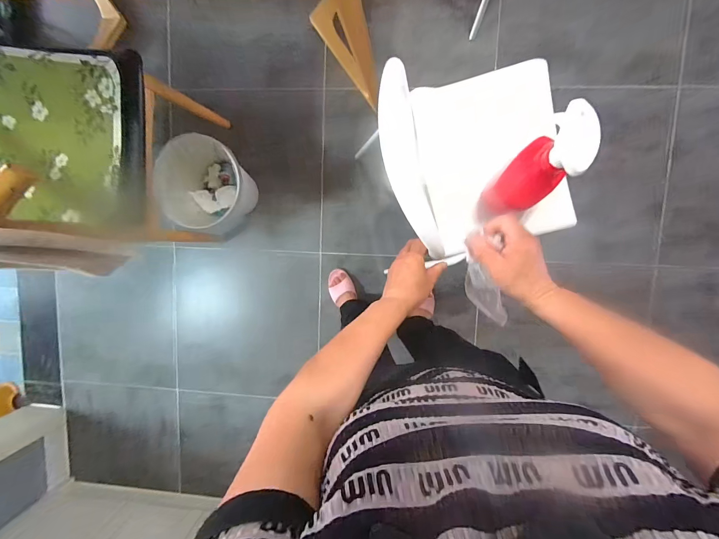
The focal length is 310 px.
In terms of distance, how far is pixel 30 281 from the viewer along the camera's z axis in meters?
1.176

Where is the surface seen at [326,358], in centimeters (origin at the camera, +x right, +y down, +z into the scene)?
(-3.6, 9.7, 33.8)

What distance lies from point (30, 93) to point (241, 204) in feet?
1.832

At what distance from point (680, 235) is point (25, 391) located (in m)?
2.826

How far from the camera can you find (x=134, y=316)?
123.0cm

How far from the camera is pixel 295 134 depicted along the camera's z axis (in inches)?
44.52

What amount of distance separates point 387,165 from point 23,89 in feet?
3.077

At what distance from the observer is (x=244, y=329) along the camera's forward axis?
121.4cm

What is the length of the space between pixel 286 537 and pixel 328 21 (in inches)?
50.03

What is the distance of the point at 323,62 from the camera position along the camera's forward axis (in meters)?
1.080

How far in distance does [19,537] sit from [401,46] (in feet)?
7.248

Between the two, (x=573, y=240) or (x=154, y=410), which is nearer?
(x=573, y=240)

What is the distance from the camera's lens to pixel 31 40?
1.102m

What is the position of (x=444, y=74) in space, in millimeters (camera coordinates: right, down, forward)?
(310, -707, 1121)

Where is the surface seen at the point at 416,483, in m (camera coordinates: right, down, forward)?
(0.036, 0.136, 0.196)

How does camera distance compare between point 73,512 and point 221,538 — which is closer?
point 221,538

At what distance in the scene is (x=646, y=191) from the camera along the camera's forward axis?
981 millimetres

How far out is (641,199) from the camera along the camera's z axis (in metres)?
0.988

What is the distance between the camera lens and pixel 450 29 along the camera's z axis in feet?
3.420

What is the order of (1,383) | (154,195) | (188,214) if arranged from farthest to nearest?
(1,383), (188,214), (154,195)

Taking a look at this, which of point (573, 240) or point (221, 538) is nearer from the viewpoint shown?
point (221, 538)

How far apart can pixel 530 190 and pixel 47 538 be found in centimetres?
187.6

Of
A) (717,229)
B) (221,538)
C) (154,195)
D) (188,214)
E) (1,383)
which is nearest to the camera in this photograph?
(221,538)
